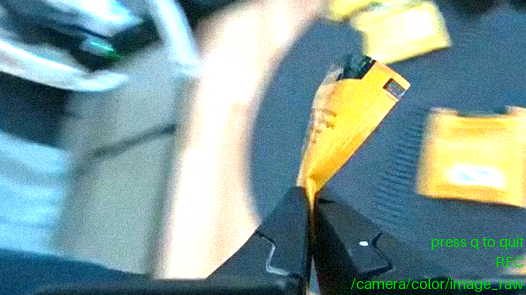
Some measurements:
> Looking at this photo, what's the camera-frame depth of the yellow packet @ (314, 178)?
3.8 in, roughly.
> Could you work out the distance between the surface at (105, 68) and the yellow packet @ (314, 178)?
26.6 in or so.
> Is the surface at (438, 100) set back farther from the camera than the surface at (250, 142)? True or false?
false
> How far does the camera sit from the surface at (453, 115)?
10.7 in, roughly.
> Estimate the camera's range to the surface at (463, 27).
The depth is 12.0 in.
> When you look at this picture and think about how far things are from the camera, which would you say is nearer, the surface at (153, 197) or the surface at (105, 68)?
The surface at (153, 197), by the look of it.
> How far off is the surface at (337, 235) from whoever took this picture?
About 3.0 in.
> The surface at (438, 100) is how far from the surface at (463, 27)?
3.0 in or so.
